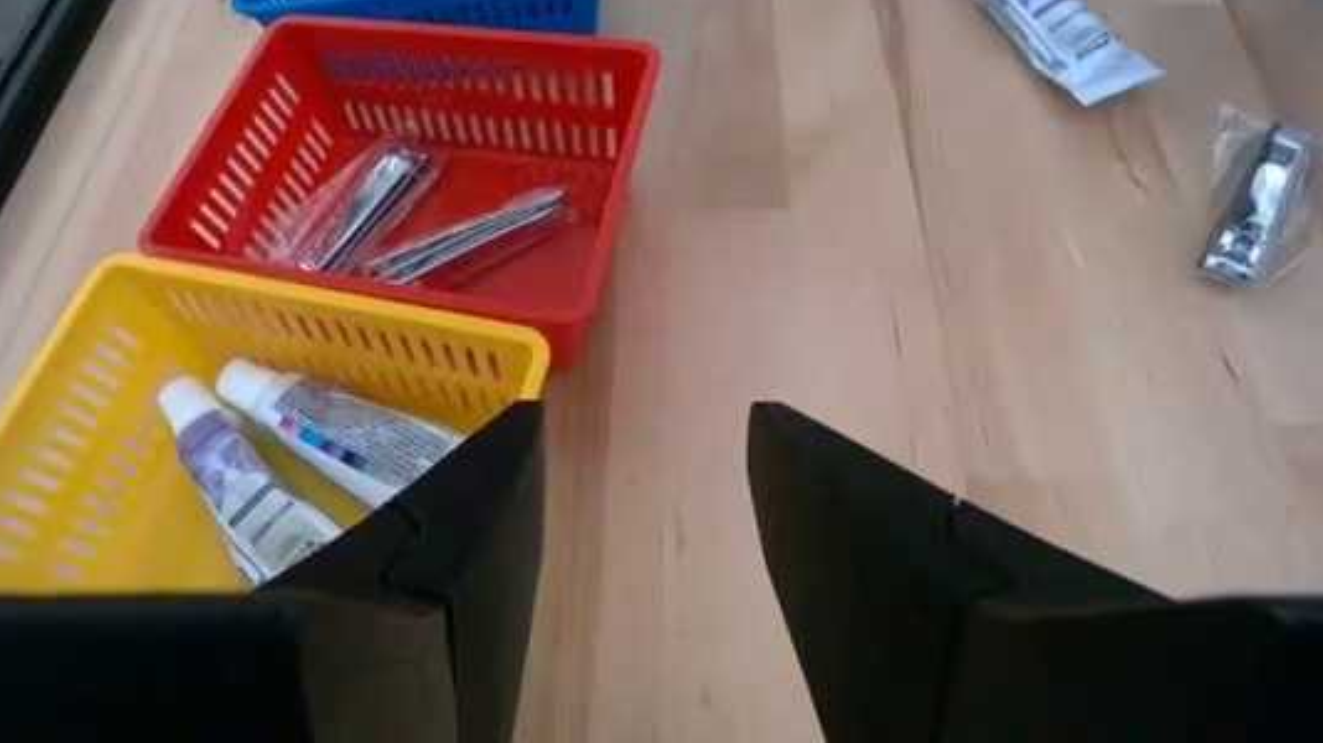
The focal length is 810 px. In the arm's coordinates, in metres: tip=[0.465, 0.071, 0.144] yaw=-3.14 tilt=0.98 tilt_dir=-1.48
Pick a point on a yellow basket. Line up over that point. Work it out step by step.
Yellow basket: pixel (55, 481)
Where the gripper would land: (684, 667)
Error right in the picture: about -0.186 m
Error up in the picture: about 0.049 m
Picture right, in the arm's axes = (cos(yaw), sin(yaw)) = (cos(-3.14), sin(-3.14)) = (-1.000, -0.002)
Picture up, in the arm's axes = (-sin(yaw), cos(yaw)) = (0.002, -1.000)
Move = error right * picture right + error up * picture up = -0.186 * (-1.000, -0.002) + 0.049 * (0.002, -1.000) = (0.186, -0.049) m
Target = tip + move = (0.465, 0.071) + (0.186, -0.049) = (0.651, 0.022) m
Length of the move = sqrt(0.186^2 + (-0.049)^2) = 0.192 m
Already lined up (within 0.02 m)? 0.192 >= 0.02, so no
